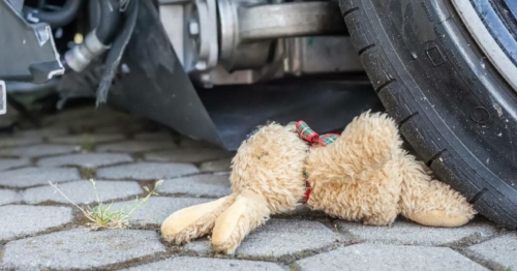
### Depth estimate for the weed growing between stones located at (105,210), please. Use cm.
114.1

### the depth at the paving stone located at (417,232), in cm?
112.2

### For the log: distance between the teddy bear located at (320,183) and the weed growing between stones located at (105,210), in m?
0.252

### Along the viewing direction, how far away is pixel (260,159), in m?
1.130

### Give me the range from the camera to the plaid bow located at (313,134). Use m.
1.141

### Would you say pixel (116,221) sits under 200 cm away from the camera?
Yes

